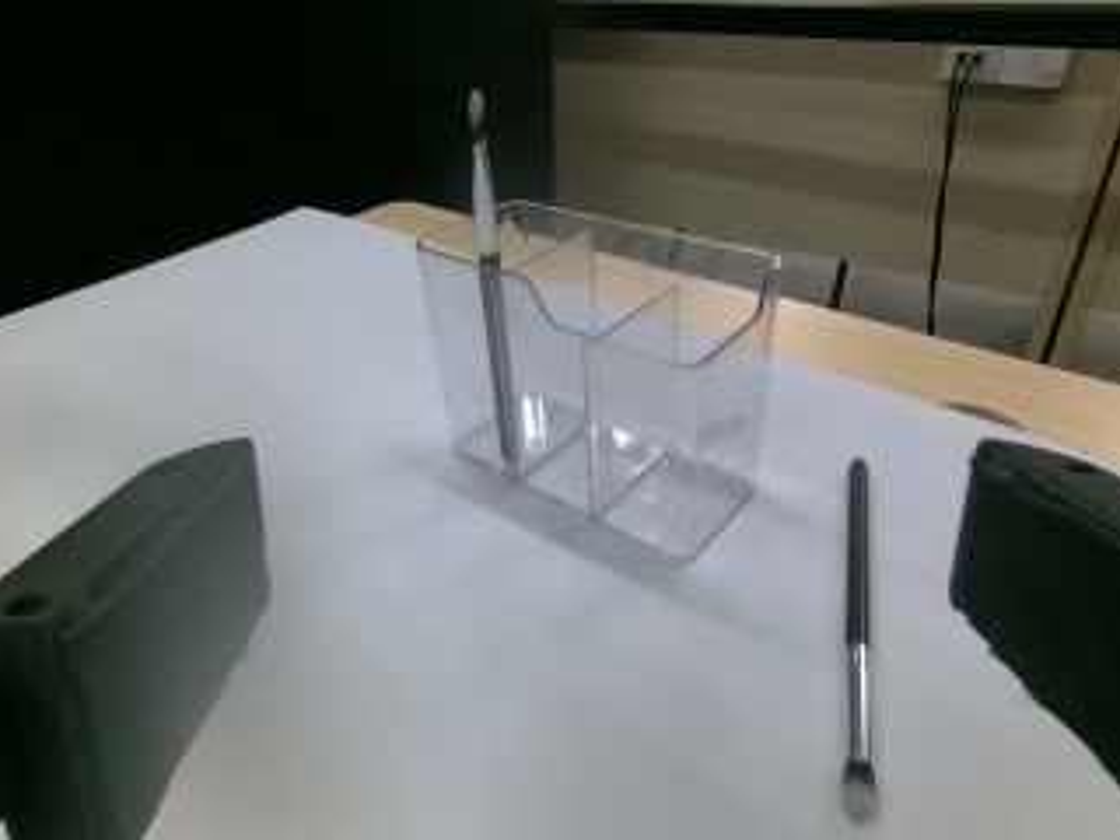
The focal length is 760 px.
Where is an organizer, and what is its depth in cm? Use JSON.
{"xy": [596, 376], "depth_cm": 25.9}
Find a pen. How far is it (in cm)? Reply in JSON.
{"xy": [859, 782], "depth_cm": 20.4}
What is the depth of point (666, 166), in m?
1.593
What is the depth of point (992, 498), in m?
0.078
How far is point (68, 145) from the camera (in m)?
0.791
